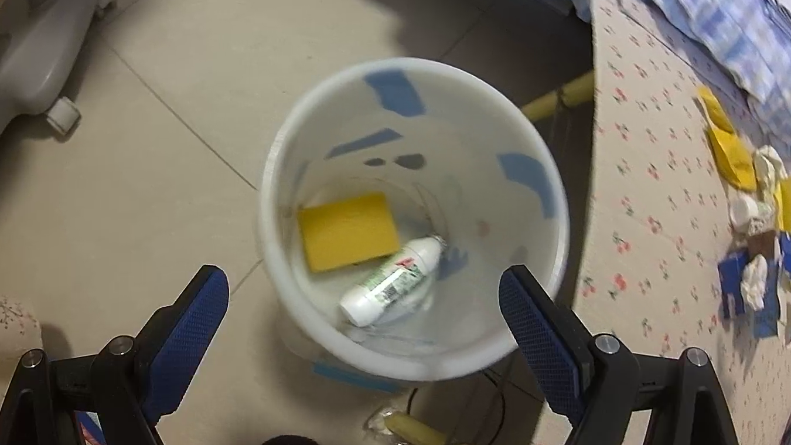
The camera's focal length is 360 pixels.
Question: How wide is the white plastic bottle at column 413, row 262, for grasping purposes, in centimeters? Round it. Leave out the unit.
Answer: 4

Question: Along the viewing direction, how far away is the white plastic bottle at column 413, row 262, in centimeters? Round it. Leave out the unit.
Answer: 33

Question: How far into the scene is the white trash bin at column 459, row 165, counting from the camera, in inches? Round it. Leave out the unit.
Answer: 12

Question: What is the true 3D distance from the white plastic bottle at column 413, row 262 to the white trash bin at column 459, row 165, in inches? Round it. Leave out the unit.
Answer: 4

